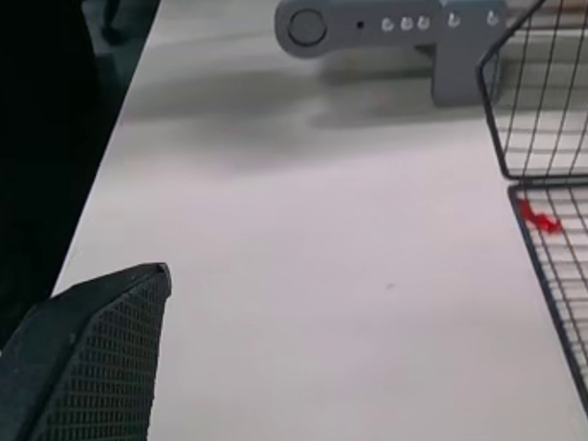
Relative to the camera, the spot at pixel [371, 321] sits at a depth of 29 centimeters.
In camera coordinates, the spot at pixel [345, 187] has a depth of 38 centimeters.
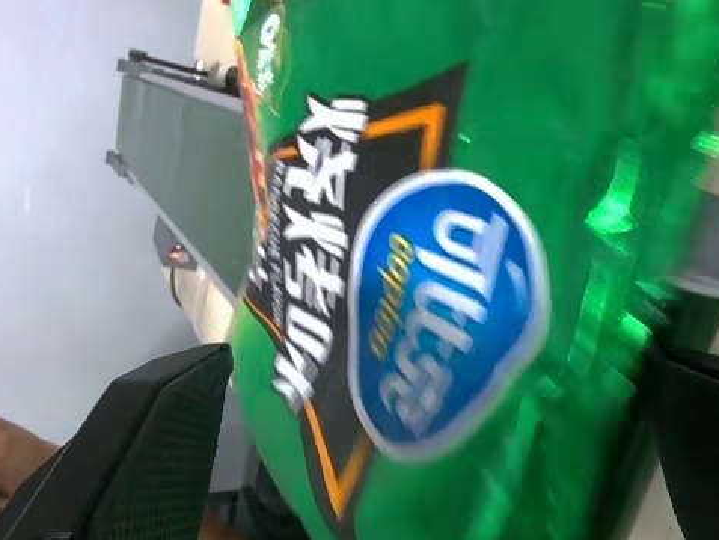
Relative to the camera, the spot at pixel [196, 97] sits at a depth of 38 centimeters.
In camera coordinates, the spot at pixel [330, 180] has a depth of 14 centimeters.
